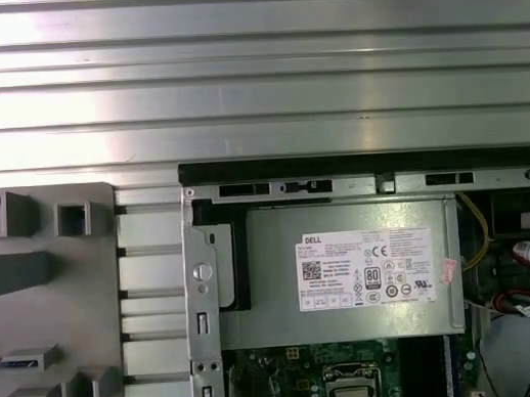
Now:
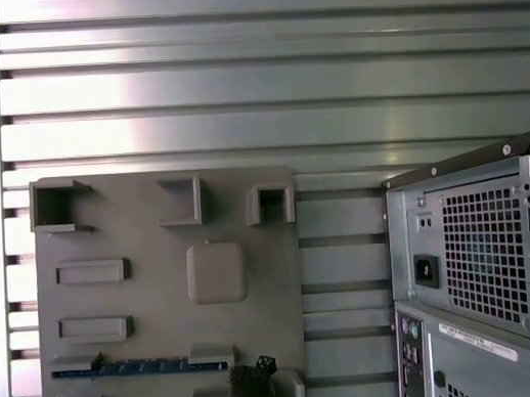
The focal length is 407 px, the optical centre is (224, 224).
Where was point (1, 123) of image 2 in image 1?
out of view
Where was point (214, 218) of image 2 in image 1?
[39, 229]
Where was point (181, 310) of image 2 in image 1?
[8, 313]
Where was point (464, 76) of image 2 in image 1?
[276, 98]
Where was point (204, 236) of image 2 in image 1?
[29, 246]
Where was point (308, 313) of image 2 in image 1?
[128, 316]
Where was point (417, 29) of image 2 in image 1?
[233, 55]
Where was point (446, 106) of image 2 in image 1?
[259, 126]
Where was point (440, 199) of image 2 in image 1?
hidden
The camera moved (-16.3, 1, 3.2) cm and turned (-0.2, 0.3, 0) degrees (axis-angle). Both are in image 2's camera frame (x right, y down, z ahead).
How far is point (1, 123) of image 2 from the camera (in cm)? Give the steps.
Same point in image 1: out of view, so can't triangulate
Depth by eye: about 34.6 cm
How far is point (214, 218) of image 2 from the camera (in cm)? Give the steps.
Same point in image 1: (39, 229)
Lens distortion: small
Without the rotation = (39, 229) rotated by (0.2, -0.3, 0) degrees = (36, 228)
Disparity in x = 36 - 214 = -178 px
Pixels from centre = 36 - 224 = -188 px
Depth = (focal length * move right - pixels from centre * move ahead) / disparity = (407 * (-16.3) - (-188) * 3.2) / (-178) = (-6634.1 - (-601.6)) / (-178) = -6032.5 / (-178) = 33.9 cm
